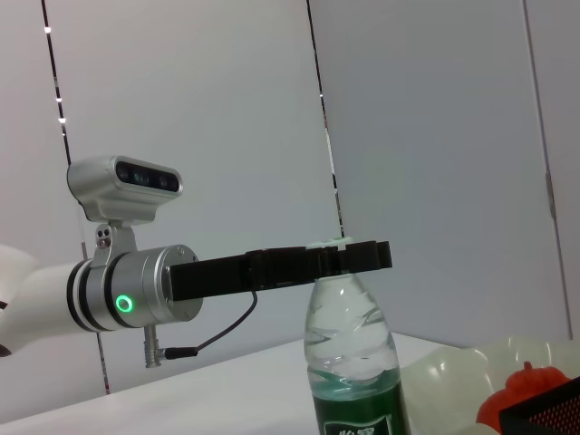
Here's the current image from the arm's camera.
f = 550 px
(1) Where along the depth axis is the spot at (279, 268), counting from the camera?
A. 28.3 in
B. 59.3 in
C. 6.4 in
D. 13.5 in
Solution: D
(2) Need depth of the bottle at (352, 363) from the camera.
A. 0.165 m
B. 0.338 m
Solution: B
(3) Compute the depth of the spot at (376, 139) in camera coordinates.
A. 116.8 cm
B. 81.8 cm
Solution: B
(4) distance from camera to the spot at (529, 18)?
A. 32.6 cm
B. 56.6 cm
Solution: B
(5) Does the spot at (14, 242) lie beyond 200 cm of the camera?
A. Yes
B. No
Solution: B
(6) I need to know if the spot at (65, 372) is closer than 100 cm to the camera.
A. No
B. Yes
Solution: B
